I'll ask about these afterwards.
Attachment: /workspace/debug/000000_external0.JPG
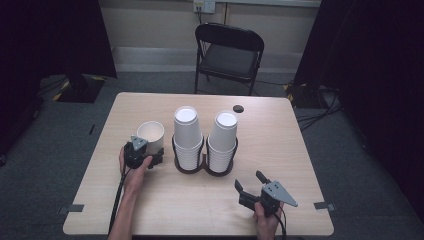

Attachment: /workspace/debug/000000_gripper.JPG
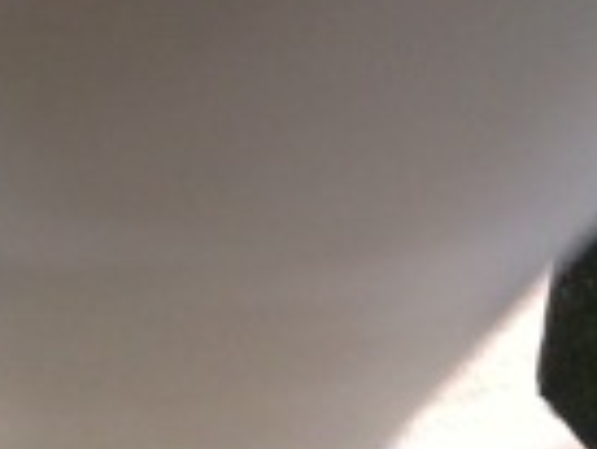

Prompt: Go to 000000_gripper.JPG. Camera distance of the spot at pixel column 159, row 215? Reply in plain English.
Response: Somewhere near 0.050 metres.

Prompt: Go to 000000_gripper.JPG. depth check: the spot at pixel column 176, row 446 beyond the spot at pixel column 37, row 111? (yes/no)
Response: Yes.

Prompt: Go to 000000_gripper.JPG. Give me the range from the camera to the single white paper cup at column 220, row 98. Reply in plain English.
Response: Close to 0.043 metres.

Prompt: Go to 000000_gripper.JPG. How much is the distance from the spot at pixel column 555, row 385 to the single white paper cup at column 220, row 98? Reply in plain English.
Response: About 0.066 metres.

